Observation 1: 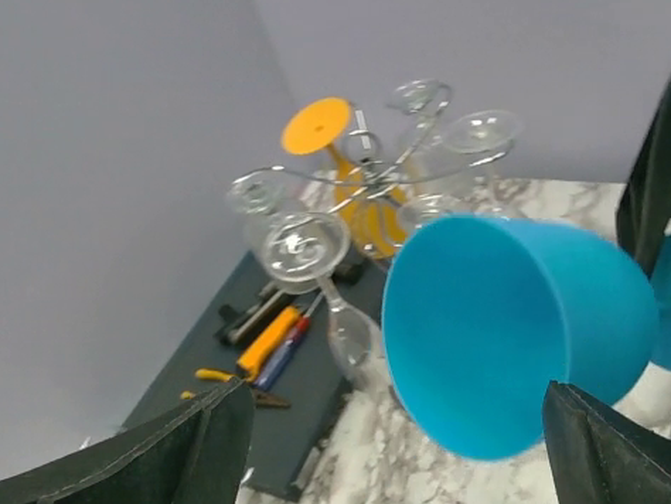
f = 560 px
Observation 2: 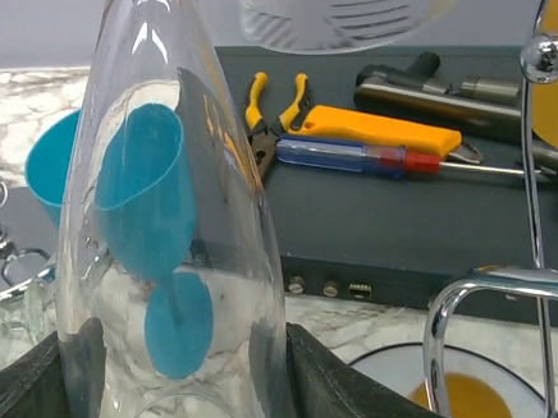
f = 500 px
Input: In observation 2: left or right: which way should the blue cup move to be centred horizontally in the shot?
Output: right
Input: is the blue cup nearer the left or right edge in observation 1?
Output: right
